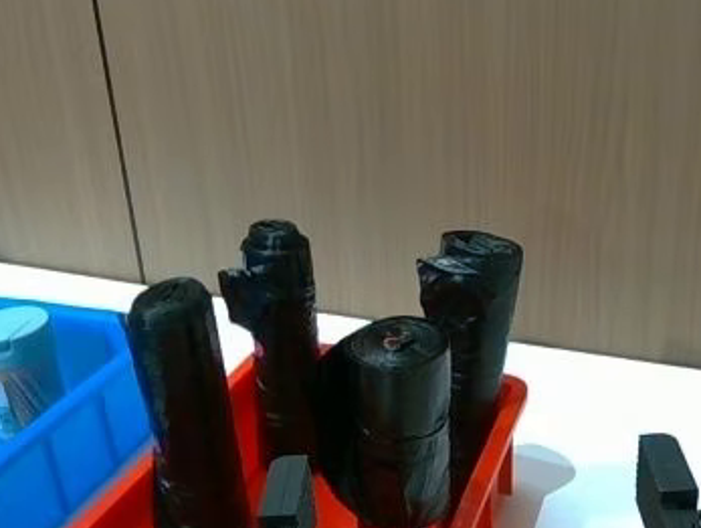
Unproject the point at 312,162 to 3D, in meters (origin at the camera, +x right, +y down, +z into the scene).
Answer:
(-0.031, -0.085, 0.672)

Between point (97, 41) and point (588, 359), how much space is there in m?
0.50

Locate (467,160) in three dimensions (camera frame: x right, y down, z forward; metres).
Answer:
(0.092, -0.080, 0.613)

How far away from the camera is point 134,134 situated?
2.423ft

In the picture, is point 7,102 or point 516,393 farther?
point 7,102

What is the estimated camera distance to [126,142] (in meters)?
0.75

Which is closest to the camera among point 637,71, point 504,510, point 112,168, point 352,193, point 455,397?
point 455,397

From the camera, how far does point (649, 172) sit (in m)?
0.56

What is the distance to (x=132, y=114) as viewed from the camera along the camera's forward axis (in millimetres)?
729

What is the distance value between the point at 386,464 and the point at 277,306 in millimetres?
151

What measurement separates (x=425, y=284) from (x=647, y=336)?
0.870ft

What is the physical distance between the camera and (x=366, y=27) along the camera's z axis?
0.60 m

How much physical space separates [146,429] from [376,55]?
1.038ft

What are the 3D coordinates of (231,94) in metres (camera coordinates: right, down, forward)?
(-0.098, -0.143, 0.679)

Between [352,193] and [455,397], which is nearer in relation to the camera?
[455,397]

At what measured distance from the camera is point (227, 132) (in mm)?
696

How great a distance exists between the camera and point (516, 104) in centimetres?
57.7

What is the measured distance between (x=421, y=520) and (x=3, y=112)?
0.62 metres

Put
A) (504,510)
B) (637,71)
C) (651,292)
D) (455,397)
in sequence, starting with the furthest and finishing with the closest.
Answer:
(651,292)
(637,71)
(504,510)
(455,397)

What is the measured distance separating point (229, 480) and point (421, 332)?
0.470 ft

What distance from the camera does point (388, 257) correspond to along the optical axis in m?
0.68

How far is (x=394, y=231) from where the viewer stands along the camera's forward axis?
2.188ft

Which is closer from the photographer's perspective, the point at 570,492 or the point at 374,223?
the point at 570,492
